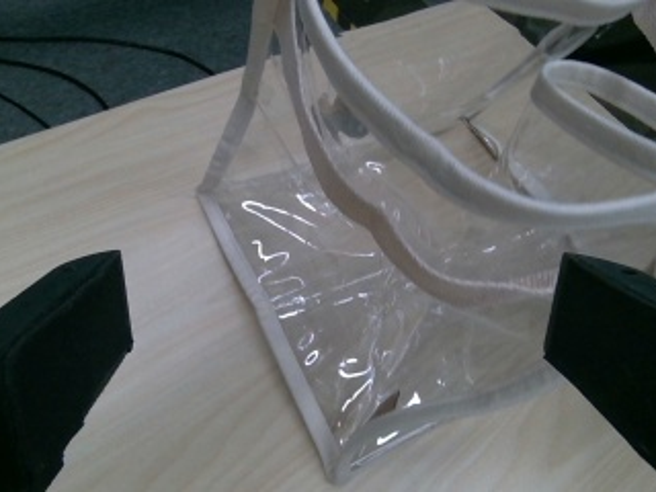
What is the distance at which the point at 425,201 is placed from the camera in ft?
1.124

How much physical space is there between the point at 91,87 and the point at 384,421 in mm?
1200

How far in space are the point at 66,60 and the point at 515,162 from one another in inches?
48.49

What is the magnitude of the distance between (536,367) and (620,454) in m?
0.067

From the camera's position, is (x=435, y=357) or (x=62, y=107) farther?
(x=62, y=107)

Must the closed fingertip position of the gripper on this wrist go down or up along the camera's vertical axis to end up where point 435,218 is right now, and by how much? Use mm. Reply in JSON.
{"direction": "up", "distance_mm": 28}

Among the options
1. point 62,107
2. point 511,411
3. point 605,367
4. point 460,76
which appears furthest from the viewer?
point 62,107

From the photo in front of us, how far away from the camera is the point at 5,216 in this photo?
0.268 metres

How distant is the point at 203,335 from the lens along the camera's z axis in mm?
261

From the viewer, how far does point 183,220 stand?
0.294 meters

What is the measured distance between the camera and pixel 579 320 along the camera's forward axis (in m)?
0.080

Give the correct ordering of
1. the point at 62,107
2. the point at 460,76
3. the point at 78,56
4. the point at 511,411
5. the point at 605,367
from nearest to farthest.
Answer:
the point at 605,367
the point at 511,411
the point at 460,76
the point at 62,107
the point at 78,56

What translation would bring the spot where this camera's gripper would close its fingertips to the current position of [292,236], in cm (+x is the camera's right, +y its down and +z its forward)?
(-2.7, -1.4, 19.1)

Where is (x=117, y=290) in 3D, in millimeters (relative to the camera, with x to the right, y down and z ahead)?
(-41, 8, 83)

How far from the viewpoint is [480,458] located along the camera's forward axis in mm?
263

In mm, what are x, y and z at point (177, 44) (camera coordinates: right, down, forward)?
(-440, -588, 1262)

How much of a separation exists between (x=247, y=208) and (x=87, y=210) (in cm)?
10.5

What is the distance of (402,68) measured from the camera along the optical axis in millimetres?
416

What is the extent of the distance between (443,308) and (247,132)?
0.631 feet

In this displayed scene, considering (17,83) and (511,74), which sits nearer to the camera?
(511,74)

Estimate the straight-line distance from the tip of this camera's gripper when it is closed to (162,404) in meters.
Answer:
0.174

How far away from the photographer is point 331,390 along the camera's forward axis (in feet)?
0.851

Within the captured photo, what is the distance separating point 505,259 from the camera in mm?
332

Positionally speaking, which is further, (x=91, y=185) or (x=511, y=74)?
(x=511, y=74)

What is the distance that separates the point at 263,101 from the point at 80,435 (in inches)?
10.52

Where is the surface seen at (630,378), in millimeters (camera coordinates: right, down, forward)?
(46, 20, 71)

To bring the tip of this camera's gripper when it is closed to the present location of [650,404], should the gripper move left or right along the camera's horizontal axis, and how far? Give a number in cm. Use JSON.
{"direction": "right", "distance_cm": 4.5}
